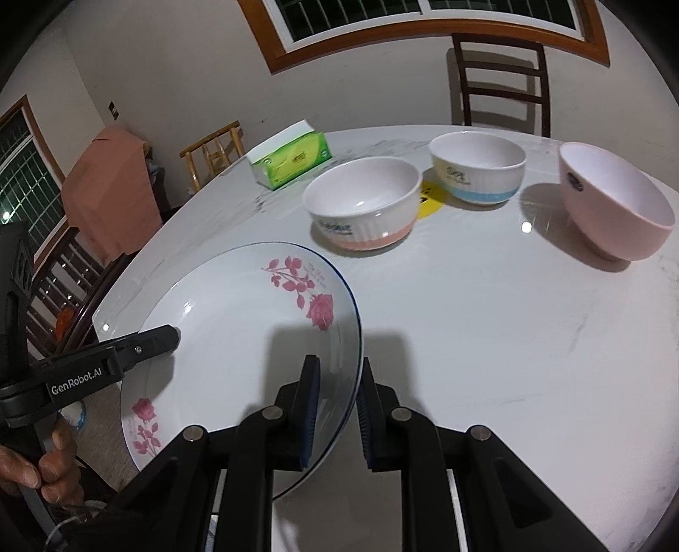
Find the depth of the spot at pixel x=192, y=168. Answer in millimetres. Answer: 1231 mm.
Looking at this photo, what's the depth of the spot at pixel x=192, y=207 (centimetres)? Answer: 55.6 cm.
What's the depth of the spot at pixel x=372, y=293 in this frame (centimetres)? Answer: 21.9 cm.
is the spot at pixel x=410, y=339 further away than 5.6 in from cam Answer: Yes.
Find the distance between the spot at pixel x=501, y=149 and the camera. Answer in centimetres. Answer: 23.1 cm.
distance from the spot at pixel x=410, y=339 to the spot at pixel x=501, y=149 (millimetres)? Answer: 258 mm.
